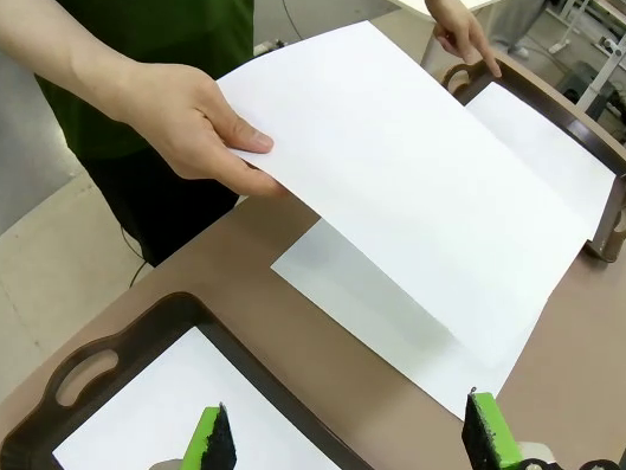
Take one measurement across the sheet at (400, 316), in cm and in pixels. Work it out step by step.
Physical span: about 30.4 cm
Opposite edges: (283, 255), (509, 374)
Span in the image = sqrt((509 - 283)^2 + (374 - 255)^2) = 255 px
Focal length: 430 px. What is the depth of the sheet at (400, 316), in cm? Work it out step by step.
Distance = focal length * physical span / span in the image = 430 * 30.4 / 255 = 51.3 cm
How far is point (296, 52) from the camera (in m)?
0.346
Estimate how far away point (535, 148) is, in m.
0.648
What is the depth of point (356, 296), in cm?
48.3
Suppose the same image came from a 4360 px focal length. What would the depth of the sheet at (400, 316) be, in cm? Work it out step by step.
Distance = focal length * physical span / span in the image = 4360 * 30.4 / 255 = 519.8 cm
